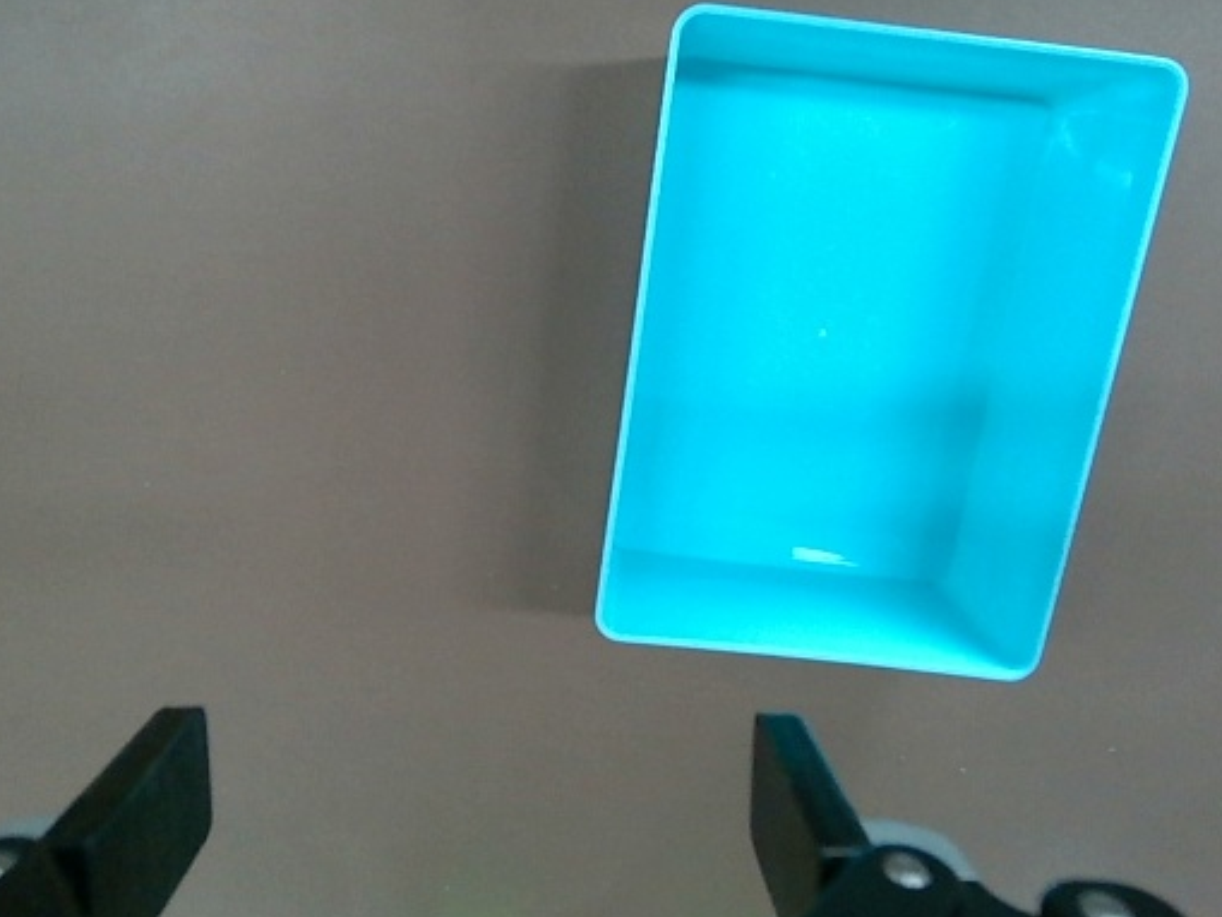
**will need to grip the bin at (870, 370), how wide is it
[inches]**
9.8in

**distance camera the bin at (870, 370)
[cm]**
55.9cm

